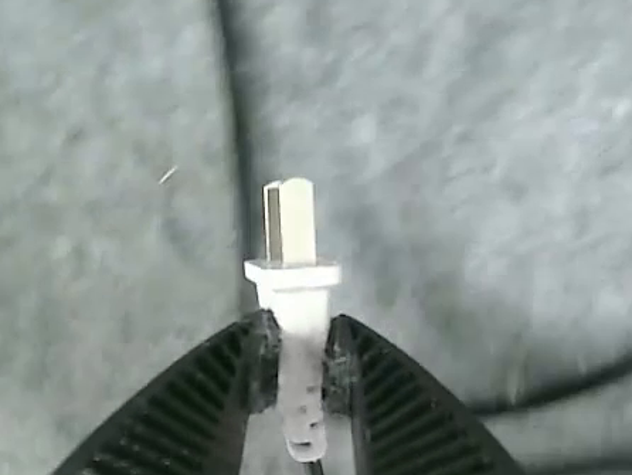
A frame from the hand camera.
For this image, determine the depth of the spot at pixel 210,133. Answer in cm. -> Approximately 15.7 centimeters.
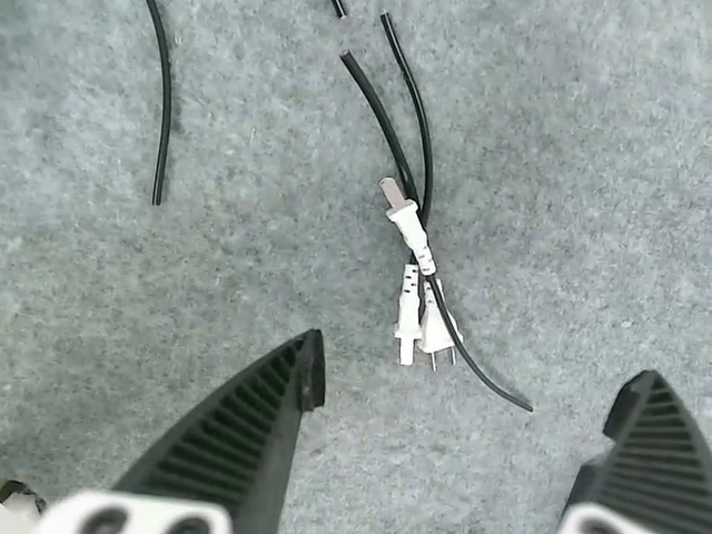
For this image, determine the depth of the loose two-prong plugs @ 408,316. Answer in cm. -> Approximately 26.2 centimeters.
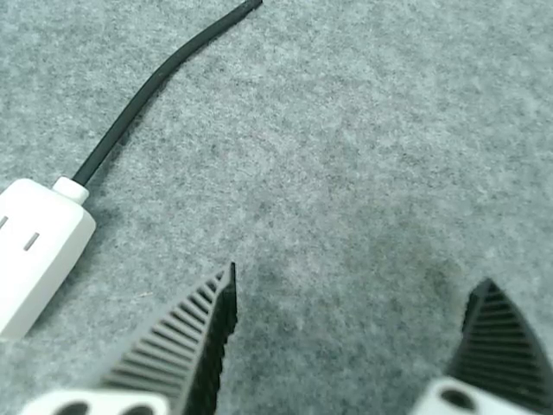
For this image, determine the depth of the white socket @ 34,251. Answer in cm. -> Approximately 12.8 centimeters.
